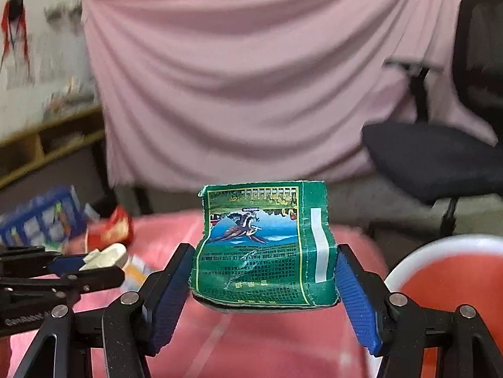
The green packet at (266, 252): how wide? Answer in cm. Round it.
6 cm
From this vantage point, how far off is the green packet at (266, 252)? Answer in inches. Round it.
4 in
